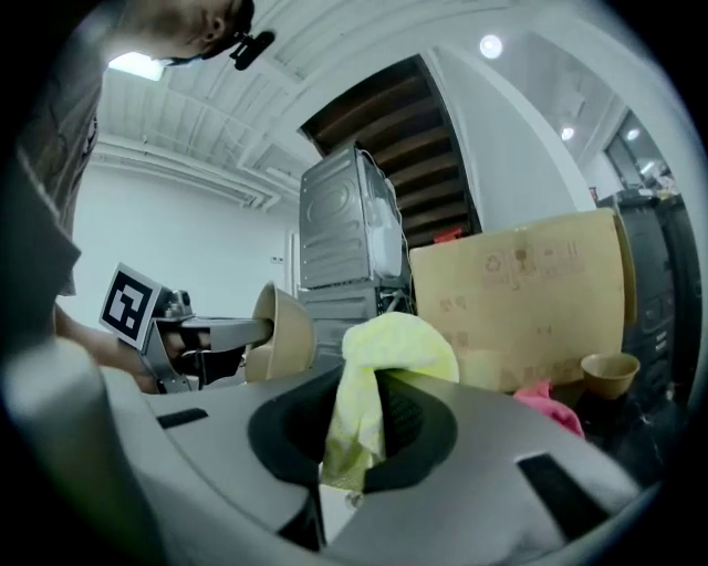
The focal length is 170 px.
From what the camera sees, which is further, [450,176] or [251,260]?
[251,260]

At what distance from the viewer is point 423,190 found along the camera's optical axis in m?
1.568

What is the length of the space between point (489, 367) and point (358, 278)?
57.5 cm

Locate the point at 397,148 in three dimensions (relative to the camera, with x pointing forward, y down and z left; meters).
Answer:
(1.294, -1.225, -0.391)

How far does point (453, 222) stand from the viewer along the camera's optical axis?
1737mm

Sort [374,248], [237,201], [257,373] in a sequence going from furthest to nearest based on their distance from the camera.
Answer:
[237,201] → [374,248] → [257,373]

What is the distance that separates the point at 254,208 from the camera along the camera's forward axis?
2.115 m

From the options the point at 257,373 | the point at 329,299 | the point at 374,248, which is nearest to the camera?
the point at 257,373

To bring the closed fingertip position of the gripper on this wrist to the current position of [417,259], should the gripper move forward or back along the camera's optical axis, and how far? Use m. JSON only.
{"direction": "forward", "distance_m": 0.247}

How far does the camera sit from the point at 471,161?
3.849ft

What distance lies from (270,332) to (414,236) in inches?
83.06

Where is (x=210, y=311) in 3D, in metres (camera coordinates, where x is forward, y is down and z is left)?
(1.551, 0.360, 1.670)

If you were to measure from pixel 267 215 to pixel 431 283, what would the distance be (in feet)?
8.671

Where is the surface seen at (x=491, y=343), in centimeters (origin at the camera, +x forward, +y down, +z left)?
(26.6, 12.6, -27.1)

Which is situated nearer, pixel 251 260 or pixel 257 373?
pixel 257 373

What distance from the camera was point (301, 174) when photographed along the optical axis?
1.862 meters

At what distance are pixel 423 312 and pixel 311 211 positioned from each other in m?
0.860

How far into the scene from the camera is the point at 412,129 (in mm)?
1140

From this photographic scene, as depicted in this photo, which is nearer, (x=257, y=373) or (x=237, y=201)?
(x=257, y=373)

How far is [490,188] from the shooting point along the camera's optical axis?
1017mm

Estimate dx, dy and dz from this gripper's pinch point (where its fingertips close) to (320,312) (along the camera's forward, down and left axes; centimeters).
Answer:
(74.2, 11.5, 17.7)

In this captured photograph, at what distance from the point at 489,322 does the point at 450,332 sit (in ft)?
0.266

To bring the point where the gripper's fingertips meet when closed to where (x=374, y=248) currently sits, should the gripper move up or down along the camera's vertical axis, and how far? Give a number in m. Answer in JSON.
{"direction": "up", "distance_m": 0.197}

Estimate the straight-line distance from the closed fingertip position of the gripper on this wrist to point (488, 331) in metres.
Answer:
0.320

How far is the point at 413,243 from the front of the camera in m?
2.023

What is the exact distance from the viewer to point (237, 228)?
190.4 cm

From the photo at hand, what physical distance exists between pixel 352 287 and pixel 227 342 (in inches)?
24.13
